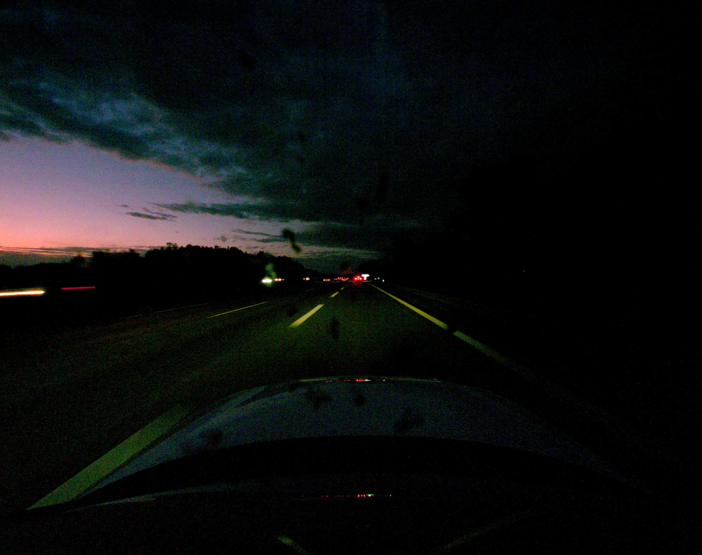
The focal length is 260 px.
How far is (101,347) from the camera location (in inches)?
234

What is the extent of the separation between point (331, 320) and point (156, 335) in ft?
16.5

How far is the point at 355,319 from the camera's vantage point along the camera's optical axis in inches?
363

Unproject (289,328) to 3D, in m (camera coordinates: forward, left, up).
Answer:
(7.88, 1.99, -1.55)

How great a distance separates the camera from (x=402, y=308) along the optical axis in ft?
39.7

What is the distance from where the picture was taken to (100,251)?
71.9 metres

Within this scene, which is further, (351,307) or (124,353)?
(351,307)

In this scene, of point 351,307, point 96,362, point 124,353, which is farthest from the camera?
point 351,307

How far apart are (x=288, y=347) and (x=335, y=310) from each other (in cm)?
608

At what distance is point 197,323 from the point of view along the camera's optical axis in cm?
882

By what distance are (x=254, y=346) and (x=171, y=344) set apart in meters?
2.06

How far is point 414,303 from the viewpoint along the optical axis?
46.7 ft

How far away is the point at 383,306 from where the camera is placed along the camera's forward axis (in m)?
13.1

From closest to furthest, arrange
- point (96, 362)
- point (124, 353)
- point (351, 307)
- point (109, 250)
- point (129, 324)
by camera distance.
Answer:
1. point (96, 362)
2. point (124, 353)
3. point (129, 324)
4. point (351, 307)
5. point (109, 250)

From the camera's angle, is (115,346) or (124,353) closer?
(124,353)

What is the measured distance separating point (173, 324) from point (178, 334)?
2.21m

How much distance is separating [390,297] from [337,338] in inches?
490

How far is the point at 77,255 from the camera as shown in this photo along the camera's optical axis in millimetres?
74702

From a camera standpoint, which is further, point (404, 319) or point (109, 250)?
point (109, 250)

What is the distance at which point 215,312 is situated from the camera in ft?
38.9

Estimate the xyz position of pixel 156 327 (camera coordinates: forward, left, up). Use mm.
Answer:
(8400, 6380, -1631)

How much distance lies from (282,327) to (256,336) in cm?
109

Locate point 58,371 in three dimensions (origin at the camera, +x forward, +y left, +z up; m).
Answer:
(4.49, 5.07, -1.61)
